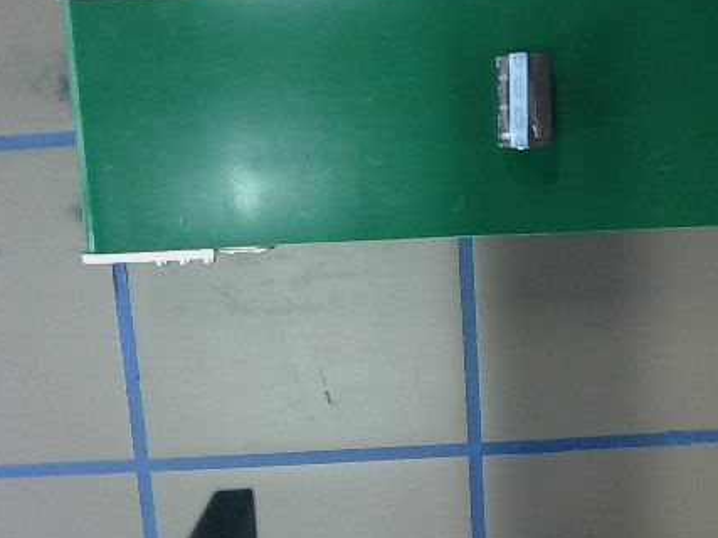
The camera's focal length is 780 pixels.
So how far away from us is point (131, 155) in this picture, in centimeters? About 47.1 cm
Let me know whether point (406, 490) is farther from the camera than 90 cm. No
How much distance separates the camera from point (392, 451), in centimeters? About 56.5 cm
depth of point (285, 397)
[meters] About 0.565 m
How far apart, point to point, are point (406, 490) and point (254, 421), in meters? About 0.119 m
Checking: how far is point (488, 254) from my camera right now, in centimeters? About 53.0 cm
